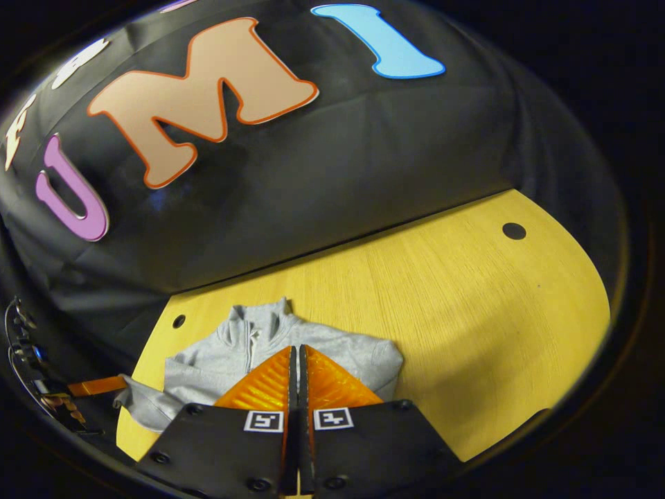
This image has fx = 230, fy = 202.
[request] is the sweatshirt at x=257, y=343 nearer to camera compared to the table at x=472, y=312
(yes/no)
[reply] No.
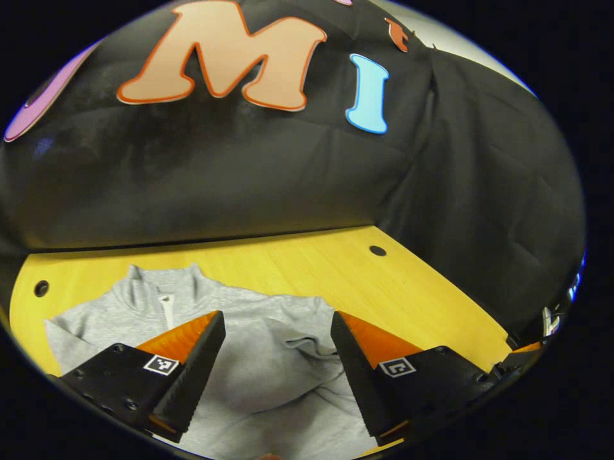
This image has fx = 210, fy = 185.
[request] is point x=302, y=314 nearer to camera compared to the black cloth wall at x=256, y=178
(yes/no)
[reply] Yes.
